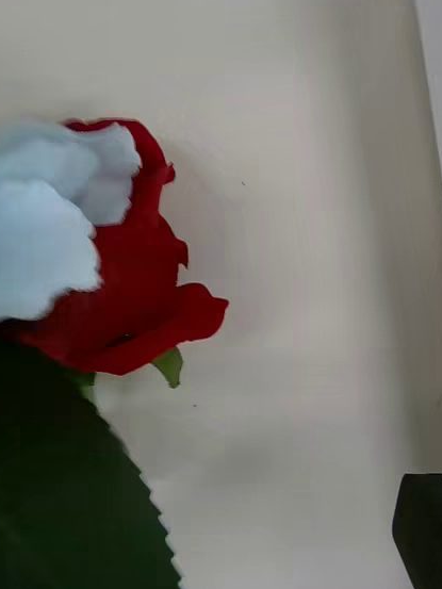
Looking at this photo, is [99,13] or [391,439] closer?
[99,13]

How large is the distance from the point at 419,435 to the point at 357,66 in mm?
145

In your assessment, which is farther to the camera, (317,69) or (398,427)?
(398,427)

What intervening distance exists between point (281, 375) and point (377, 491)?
7.0cm

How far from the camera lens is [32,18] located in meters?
0.127

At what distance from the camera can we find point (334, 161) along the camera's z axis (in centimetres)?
14.7

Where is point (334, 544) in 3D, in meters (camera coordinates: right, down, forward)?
(0.050, 0.110, 0.188)

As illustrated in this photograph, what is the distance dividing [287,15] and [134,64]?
2.07 inches

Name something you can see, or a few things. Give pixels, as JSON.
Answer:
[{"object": "blue bloom", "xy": [16, 227]}, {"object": "red flower", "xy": [133, 279]}]

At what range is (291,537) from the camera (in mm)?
185

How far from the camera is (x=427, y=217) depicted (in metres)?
0.155

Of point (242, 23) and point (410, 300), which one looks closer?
point (242, 23)

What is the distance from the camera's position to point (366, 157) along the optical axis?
0.485 ft

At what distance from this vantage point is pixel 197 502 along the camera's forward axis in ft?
0.580

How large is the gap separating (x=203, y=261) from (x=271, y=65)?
7.0 cm

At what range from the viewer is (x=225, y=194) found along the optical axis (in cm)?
14.7

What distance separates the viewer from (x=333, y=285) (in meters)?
0.159

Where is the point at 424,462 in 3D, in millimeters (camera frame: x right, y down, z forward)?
(86, 71, 182)
